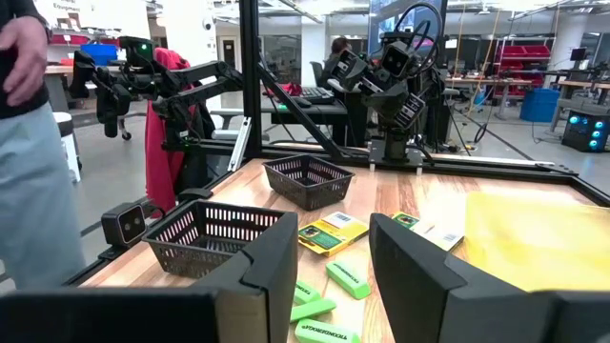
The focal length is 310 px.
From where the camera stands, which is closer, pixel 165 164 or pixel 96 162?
pixel 165 164

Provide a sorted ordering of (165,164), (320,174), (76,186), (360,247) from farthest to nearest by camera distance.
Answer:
1. (76,186)
2. (165,164)
3. (320,174)
4. (360,247)

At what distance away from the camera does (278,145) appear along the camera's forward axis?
2.809ft

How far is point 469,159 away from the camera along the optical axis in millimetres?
757

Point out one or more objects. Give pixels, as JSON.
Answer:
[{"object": "person", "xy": [28, 143]}]

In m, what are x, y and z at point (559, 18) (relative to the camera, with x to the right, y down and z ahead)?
(3.668, -2.219, 4.428)

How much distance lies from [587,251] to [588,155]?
15.004ft

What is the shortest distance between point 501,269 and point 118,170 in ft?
11.371

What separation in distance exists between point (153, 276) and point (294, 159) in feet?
1.177

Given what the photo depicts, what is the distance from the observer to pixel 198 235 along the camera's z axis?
0.433 meters

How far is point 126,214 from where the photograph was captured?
16.13 inches

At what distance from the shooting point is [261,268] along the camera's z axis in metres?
0.067

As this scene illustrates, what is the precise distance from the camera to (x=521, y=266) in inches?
15.45

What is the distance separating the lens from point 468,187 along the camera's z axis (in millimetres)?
645

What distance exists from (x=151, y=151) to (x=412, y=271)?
1.357 metres

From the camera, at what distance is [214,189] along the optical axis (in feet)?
2.014

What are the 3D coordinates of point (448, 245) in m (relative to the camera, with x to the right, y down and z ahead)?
(0.198, 0.100, 0.425)

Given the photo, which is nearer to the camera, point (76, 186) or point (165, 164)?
point (165, 164)
